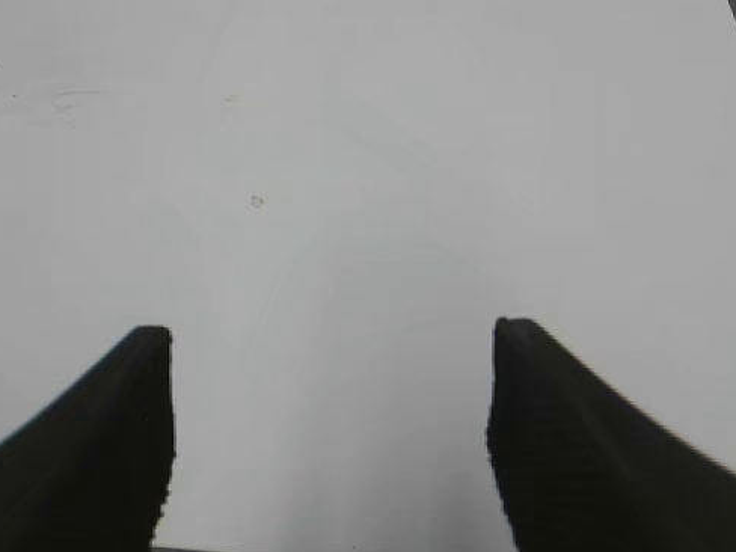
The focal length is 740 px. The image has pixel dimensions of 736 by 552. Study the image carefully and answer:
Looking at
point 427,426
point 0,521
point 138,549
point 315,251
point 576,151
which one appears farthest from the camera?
point 576,151

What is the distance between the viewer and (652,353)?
1.261ft

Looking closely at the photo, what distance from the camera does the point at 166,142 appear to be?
1.406ft

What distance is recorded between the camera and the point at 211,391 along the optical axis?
351mm

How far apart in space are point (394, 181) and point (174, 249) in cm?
13.1

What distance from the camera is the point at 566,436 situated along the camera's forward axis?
0.090 metres

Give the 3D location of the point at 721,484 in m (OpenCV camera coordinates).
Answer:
(0.035, 0.021, 0.078)

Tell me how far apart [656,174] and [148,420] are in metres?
0.408

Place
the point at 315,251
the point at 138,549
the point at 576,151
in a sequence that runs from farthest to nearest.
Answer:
the point at 576,151, the point at 315,251, the point at 138,549

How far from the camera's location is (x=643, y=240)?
1.382 feet

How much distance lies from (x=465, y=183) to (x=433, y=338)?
0.104 m

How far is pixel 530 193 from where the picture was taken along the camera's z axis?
0.432 meters

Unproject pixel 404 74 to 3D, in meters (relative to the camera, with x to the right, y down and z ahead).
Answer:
(0.024, -0.132, 0.477)

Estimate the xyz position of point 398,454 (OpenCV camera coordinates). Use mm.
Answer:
(14, 81, 345)

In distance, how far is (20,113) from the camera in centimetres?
43.1

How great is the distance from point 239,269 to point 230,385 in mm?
65

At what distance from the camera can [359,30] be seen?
496mm

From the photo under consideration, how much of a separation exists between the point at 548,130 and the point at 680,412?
0.185 metres

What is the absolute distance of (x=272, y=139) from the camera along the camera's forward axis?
437mm

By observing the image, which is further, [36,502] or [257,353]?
[257,353]

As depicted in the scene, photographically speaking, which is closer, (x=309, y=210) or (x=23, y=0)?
(x=309, y=210)

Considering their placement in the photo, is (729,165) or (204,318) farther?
(729,165)

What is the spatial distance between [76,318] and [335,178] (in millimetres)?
159
